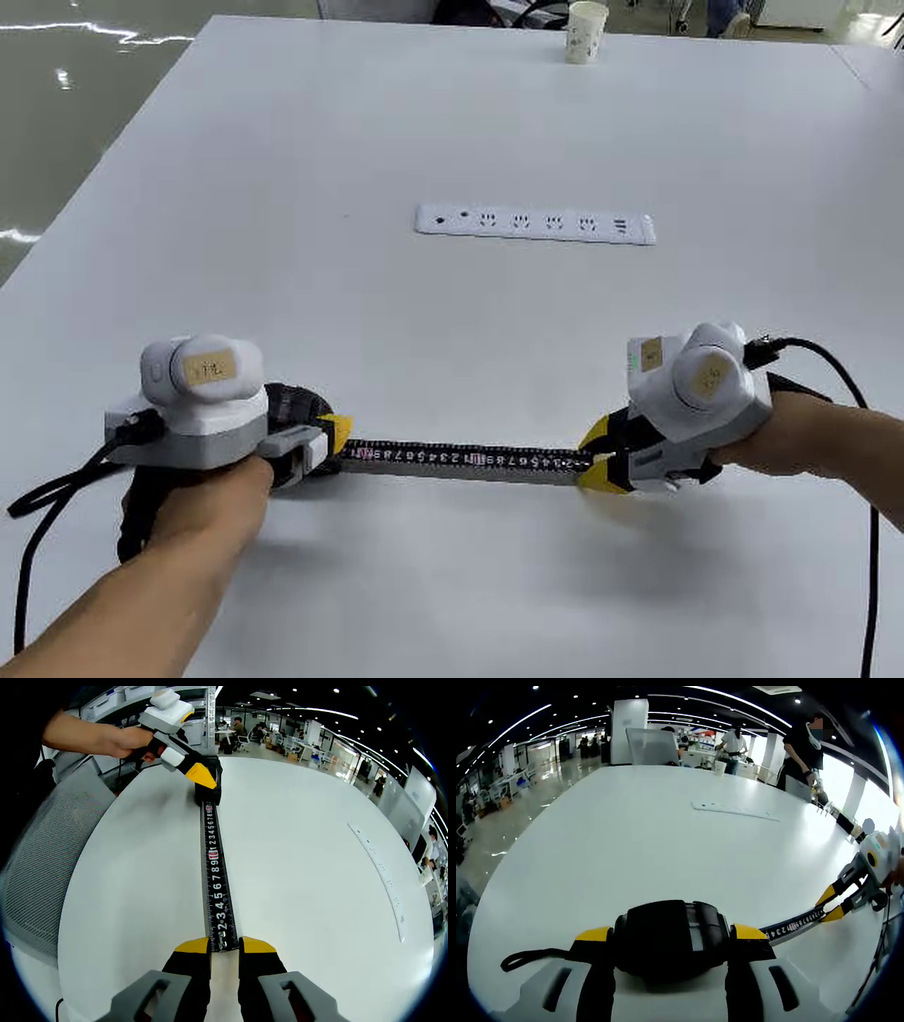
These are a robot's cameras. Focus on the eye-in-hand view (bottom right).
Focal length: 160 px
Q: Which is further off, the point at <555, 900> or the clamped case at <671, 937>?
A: point at <555, 900>
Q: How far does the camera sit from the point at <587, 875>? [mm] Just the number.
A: 198
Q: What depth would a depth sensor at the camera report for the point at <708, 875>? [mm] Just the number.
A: 228
